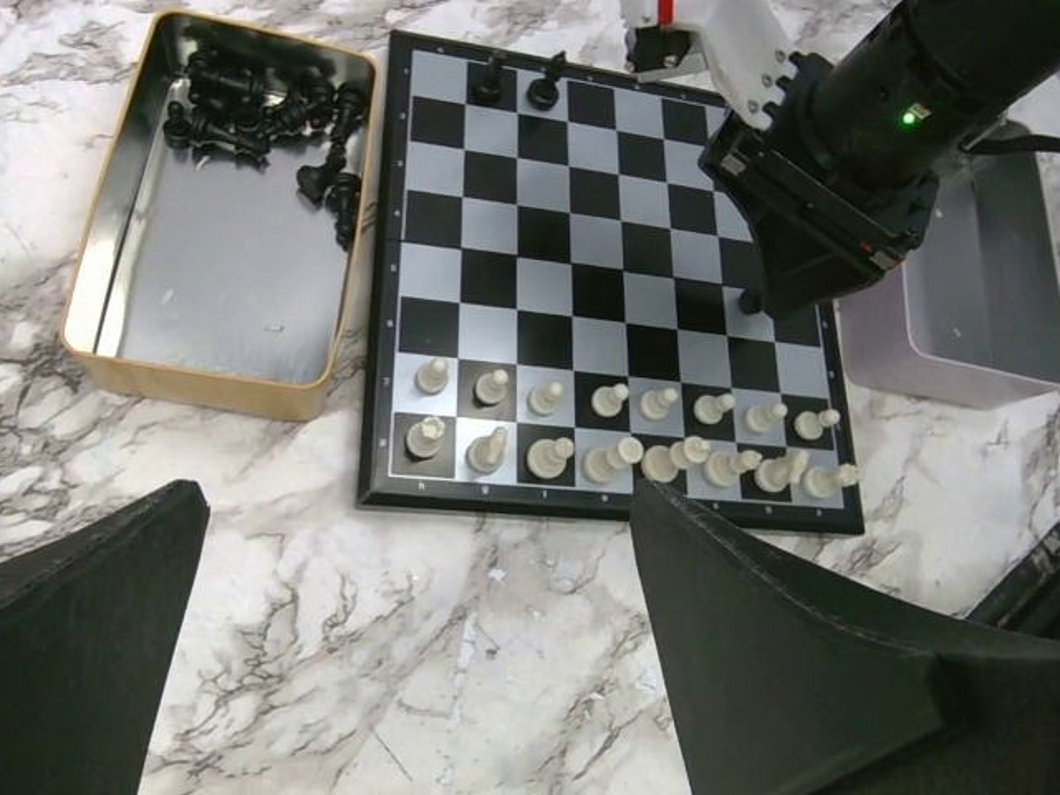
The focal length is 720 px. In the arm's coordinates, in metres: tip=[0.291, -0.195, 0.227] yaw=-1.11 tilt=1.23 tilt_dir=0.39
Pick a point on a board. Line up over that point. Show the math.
Board: at (568, 264)
Where the gripper would land: (345, 592)
Error right in the image ≈ 0.116 m
Error up in the image ≈ 0.178 m
Image right, in the arm's axes = (cos(yaw), sin(yaw)) = (cos(-1.11), sin(-1.11)) = (0.445, -0.896)
Image up, in the arm's axes = (-sin(yaw), cos(yaw)) = (0.896, 0.445)
Move = error right · image right + error up · image up = 0.116 · (0.445, -0.896) + 0.178 · (0.896, 0.445) = (0.211, -0.025) m
Goal = tip + move = (0.291, -0.195) + (0.211, -0.025) = (0.502, -0.220) m
Distance to move = √(0.211² + (-0.025)²) = 0.212 m
Lined up before the move (within 0.02 m)? 0.212 ≥ 0.02, so no
